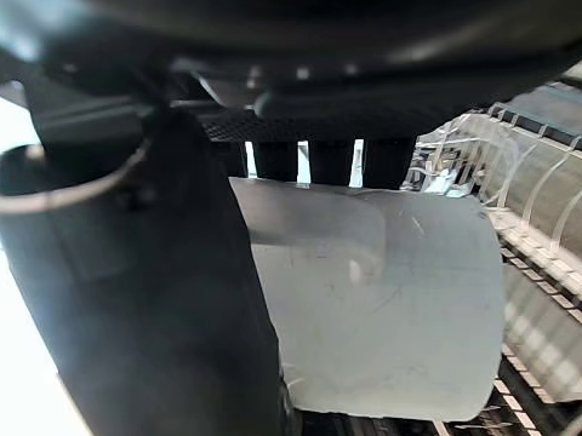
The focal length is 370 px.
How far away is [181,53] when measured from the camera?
1.96 inches

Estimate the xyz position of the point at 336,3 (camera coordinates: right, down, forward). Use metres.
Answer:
(0.005, -0.025, 0.045)

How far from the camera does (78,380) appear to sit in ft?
0.173

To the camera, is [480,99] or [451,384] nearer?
[480,99]

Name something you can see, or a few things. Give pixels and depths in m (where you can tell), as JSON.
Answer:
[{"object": "cup", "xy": [393, 298], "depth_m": 0.090}, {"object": "rack wires", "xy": [569, 251]}]

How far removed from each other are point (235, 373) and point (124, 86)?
46mm

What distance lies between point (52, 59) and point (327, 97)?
0.039 meters

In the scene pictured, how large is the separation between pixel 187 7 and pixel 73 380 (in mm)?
53

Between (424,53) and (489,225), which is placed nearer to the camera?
(424,53)

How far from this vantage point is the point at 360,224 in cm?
9.4

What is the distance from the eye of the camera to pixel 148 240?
0.051m

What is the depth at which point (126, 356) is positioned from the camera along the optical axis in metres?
0.054

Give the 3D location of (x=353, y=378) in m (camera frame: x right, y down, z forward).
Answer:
(0.016, 0.040, 0.089)

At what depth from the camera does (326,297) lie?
88 millimetres

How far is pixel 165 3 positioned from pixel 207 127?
0.109ft

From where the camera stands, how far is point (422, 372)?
0.091 m

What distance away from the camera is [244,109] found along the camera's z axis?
69 mm
